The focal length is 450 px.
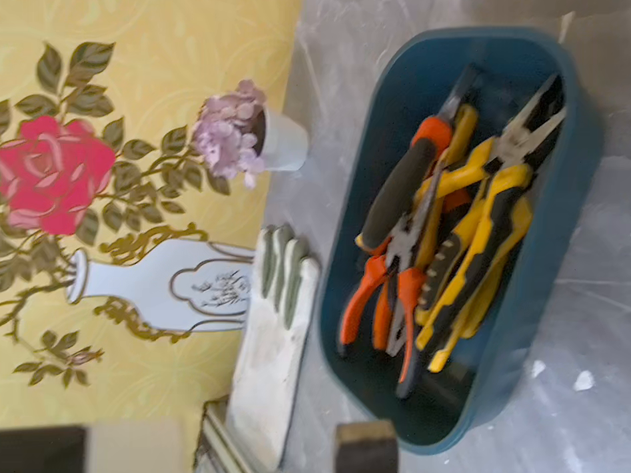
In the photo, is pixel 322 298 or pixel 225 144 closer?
pixel 322 298

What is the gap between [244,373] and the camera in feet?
1.924

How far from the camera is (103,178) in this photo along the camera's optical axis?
1.842ft

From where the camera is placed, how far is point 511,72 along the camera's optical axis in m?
0.288

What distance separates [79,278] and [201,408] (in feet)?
0.835

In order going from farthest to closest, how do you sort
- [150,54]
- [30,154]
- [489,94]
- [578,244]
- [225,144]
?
[150,54] > [30,154] > [225,144] > [489,94] > [578,244]

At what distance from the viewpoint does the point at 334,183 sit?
1.598 feet

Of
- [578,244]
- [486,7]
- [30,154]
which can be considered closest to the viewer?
[578,244]

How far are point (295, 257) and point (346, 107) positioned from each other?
16.1cm

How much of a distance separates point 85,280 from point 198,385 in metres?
0.216

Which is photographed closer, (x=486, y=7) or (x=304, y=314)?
(x=486, y=7)

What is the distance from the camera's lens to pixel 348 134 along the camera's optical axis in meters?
0.477

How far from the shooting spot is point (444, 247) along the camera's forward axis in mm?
281

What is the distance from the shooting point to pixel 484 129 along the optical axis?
0.326 meters

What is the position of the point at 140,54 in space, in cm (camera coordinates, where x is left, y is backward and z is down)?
(19.6, -55.4, -19.1)

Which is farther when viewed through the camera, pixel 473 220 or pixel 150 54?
pixel 150 54

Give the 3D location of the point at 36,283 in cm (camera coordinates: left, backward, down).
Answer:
(31.9, -55.0, 5.4)

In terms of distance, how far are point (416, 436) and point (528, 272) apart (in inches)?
4.66

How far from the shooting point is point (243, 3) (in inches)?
23.36

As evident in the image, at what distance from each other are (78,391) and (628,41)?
0.663 metres

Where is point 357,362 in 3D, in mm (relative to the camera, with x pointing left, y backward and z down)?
(-35, -342, 92)

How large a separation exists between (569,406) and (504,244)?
0.100 meters

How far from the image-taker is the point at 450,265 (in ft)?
0.893
